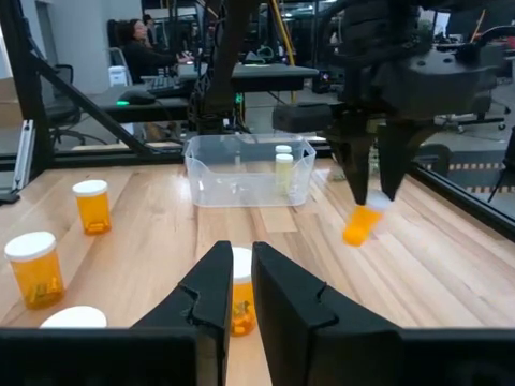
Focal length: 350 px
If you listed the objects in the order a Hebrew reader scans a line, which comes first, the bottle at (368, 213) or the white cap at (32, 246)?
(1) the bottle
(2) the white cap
1
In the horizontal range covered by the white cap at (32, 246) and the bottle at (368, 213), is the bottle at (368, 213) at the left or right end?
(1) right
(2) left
1
